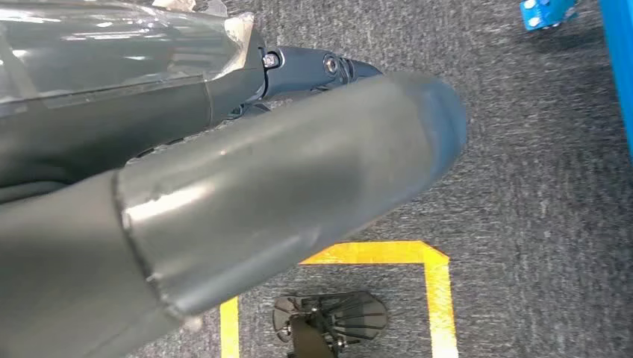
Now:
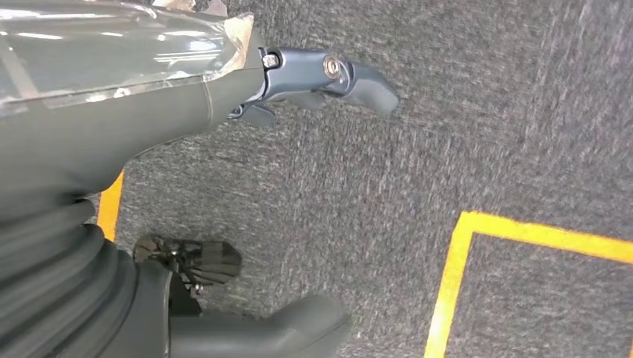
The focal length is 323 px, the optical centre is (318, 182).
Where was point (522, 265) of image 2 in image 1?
out of view
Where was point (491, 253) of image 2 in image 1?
out of view
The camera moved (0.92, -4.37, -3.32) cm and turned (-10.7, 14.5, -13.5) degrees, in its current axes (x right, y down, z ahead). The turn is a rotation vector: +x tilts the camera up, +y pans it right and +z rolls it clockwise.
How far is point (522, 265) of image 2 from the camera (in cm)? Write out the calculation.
In image 1: out of view, so can't triangulate
Depth by eye ≈ 42.7 cm
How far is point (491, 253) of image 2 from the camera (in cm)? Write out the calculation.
In image 1: out of view, so can't triangulate
Depth by eye ≈ 42.4 cm
